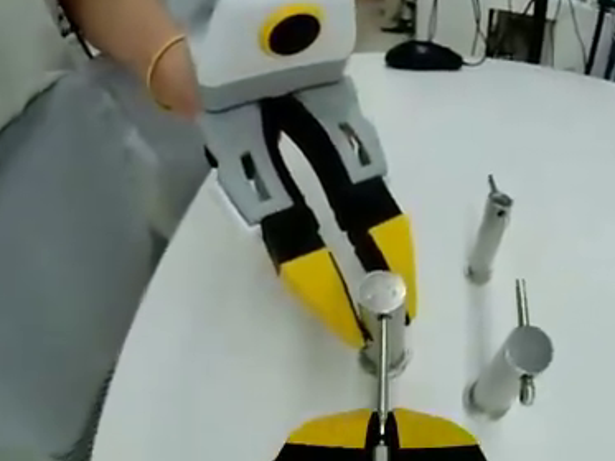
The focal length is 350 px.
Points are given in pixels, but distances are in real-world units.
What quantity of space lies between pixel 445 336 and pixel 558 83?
457 millimetres

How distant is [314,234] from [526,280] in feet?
0.461

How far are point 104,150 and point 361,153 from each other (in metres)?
0.229

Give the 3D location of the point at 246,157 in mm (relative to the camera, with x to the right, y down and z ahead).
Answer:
(-28, -33, 155)

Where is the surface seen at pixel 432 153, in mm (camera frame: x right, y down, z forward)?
(108, -69, 290)

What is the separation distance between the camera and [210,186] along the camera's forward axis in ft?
1.010

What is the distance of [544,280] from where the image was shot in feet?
0.596

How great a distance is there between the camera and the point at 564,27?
4.173 ft

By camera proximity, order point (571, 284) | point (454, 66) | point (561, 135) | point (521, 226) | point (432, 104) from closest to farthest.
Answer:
point (571, 284), point (521, 226), point (561, 135), point (432, 104), point (454, 66)

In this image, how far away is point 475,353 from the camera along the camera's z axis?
0.162 m

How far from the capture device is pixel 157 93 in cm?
20.9

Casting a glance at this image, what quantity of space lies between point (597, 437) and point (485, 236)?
0.427ft

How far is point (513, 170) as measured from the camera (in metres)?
0.260

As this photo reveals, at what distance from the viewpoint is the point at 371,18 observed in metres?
3.601

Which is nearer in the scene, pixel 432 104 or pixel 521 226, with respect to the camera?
pixel 521 226

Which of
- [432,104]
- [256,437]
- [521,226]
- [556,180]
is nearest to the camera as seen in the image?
[256,437]

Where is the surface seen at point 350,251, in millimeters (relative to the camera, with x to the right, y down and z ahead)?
(28, 13, 228)

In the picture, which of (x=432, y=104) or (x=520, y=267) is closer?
(x=520, y=267)

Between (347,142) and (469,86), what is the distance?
0.318m

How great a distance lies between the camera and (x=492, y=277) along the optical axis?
0.192 m

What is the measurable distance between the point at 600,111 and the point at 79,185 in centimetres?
58.9

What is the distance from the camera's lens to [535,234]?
208 mm

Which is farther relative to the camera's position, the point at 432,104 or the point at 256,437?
the point at 432,104
